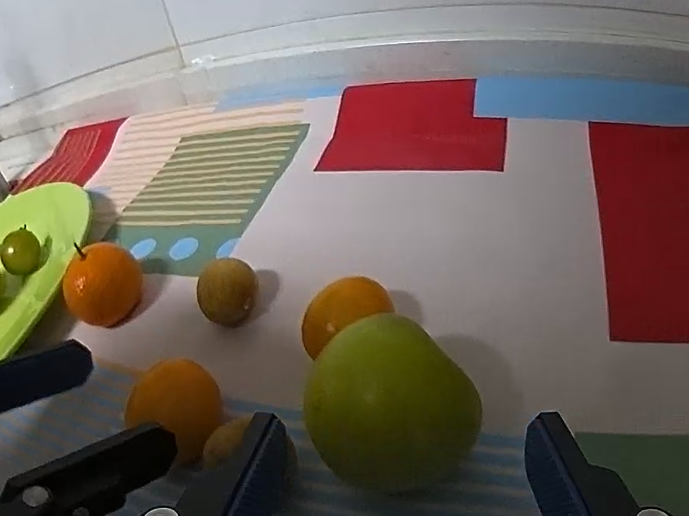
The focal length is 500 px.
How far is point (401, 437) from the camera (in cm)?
11.8
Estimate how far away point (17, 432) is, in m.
0.172
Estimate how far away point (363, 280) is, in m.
0.173
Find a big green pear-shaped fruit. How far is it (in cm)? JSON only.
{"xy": [391, 411], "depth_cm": 11.8}
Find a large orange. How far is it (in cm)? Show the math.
Position in the image: (346, 301)
Endpoints: (301, 333), (382, 285)
Size in the image = sqrt((382 - 301)^2 + (333 - 285)^2) = 94 px
Physical size: about 3.2 cm
Depth = focal length * physical size / size in the image = 500 * 3.2 / 94 = 17.0 cm
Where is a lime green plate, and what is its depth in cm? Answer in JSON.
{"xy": [55, 213], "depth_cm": 27.8}
